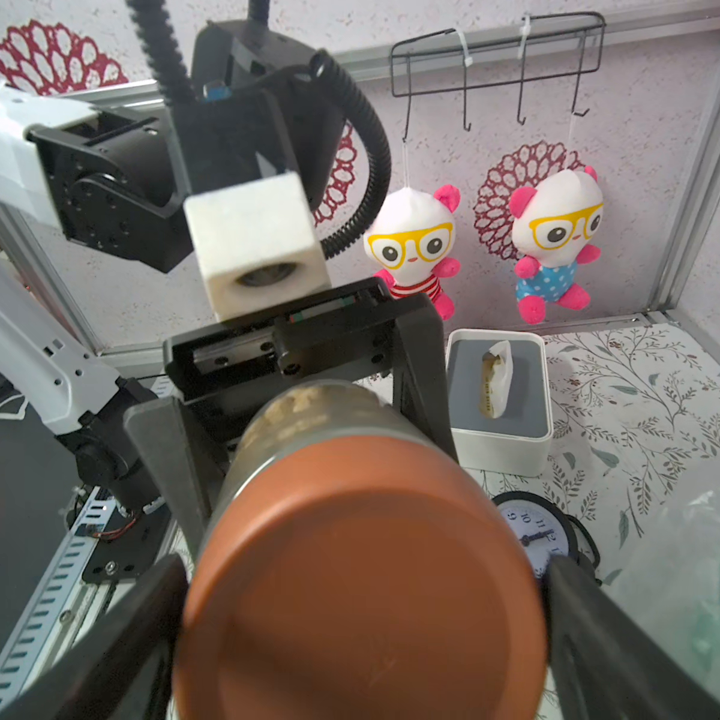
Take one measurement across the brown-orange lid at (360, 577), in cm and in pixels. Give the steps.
Actual span ≈ 6.8 cm
Endpoints: (193, 577), (533, 577)
Apparent span = 533 - 193 = 340 px
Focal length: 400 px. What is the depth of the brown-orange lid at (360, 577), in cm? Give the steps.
Distance = focal length × actual span / apparent span = 400 × 6.8 / 340 = 8.0 cm
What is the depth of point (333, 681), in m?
0.081
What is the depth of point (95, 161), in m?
0.198
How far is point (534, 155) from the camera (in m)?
0.566
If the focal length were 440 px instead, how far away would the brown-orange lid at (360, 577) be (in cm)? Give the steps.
Distance = focal length × actual span / apparent span = 440 × 6.8 / 340 = 8.8 cm
